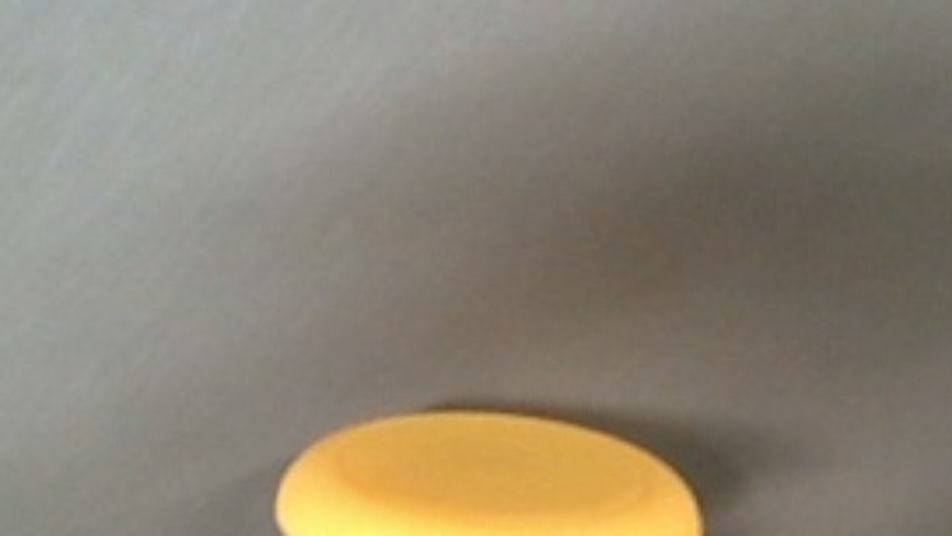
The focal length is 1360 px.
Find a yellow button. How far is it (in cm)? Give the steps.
Location: (502, 527)
Edge pixels: (281, 525), (698, 525)
Apparent size = 698 - 281 = 417 px
Real size: about 3.9 cm
Distance from the camera = focal length * real size / apparent size = 1360 * 3.9 / 417 = 12.7 cm
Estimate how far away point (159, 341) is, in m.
0.153
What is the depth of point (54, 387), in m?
0.154
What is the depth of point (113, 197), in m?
0.149
